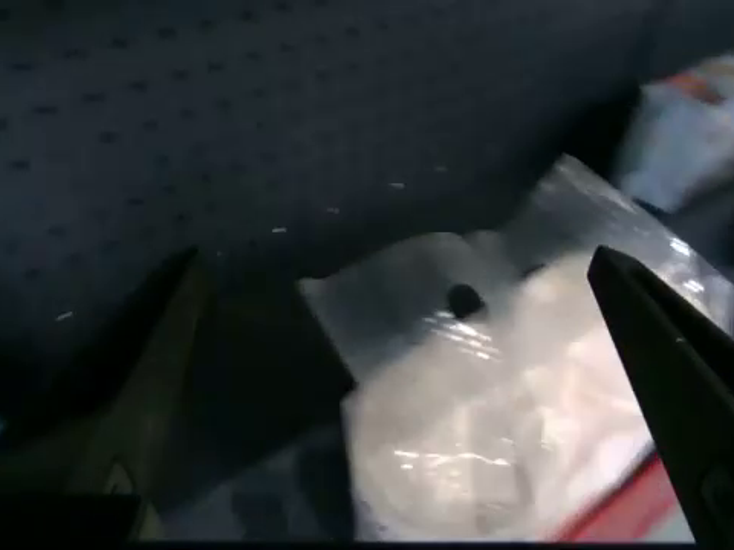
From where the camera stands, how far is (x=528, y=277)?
199 mm

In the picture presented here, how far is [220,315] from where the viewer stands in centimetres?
40.6

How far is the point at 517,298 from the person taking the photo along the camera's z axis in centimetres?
18.7

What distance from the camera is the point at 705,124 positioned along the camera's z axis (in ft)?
1.482

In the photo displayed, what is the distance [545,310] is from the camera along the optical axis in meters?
0.182

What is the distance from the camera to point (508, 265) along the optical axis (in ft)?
0.670

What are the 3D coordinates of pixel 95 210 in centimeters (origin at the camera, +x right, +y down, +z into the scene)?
(-18.3, -4.4, 33.4)

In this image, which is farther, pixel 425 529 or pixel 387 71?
pixel 387 71

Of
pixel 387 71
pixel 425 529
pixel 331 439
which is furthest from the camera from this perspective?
pixel 387 71

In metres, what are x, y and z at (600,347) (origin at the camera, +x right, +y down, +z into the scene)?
(0.083, 0.026, 0.177)

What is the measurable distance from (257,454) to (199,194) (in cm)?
19.0

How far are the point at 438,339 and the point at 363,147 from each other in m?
0.307

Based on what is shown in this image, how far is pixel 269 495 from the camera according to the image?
310 mm

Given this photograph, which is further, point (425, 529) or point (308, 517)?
point (308, 517)

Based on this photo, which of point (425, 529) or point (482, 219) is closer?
point (425, 529)

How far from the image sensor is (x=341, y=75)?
15.52 inches

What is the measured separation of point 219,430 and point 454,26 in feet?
1.239

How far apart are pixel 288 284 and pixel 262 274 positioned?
25mm

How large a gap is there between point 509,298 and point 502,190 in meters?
0.363

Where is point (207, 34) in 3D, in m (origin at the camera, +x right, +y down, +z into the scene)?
(-0.101, -0.153, 0.317)

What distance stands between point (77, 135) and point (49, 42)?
0.174ft

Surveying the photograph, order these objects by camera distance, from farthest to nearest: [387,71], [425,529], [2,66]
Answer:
[387,71], [2,66], [425,529]

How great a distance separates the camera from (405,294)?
18.0 cm
